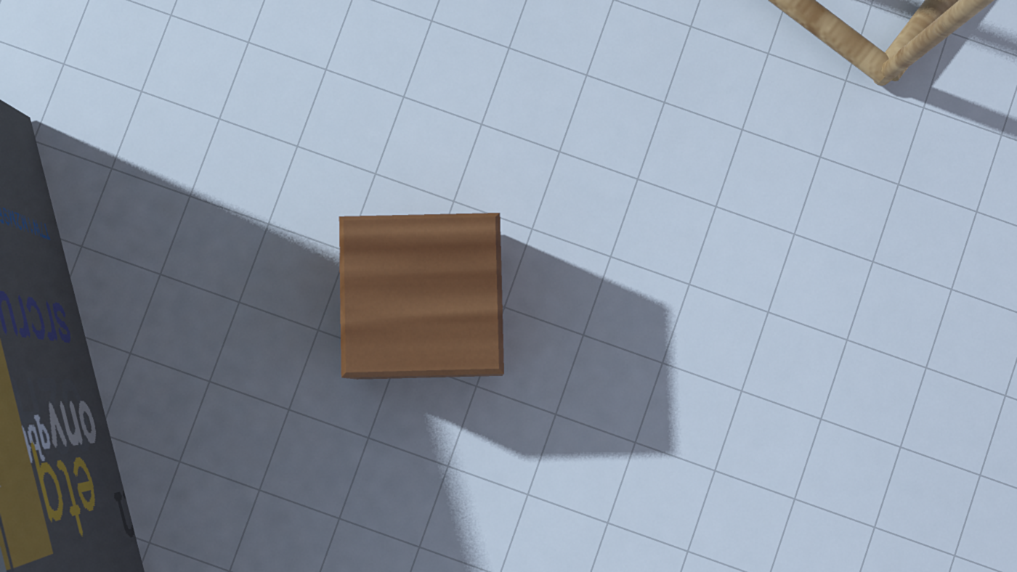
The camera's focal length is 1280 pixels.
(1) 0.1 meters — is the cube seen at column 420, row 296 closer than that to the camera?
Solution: no
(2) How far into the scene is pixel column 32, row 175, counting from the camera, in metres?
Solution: 0.245
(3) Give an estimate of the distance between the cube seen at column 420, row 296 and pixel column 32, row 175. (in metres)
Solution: 0.082
